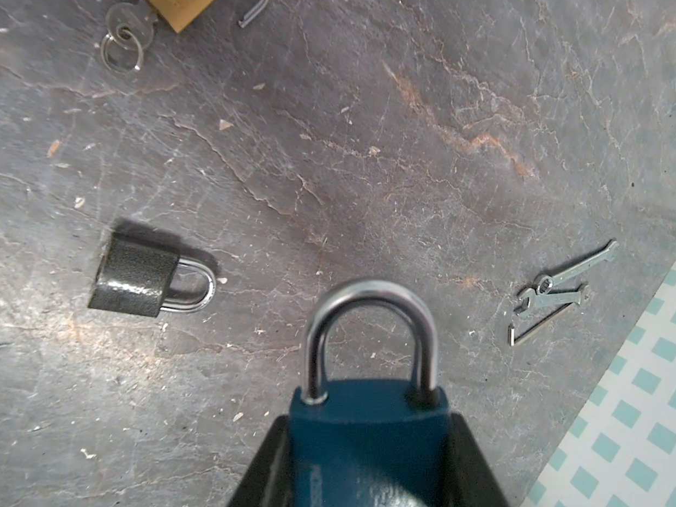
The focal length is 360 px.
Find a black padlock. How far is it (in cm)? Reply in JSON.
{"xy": [139, 264], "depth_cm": 16.1}
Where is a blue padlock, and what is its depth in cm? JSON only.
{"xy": [368, 437], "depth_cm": 8.2}
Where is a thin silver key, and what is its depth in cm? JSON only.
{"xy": [546, 280], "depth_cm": 38.3}
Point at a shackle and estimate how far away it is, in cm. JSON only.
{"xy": [353, 294], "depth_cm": 9.0}
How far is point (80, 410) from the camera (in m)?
0.18
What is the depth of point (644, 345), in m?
0.62
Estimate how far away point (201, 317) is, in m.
0.20
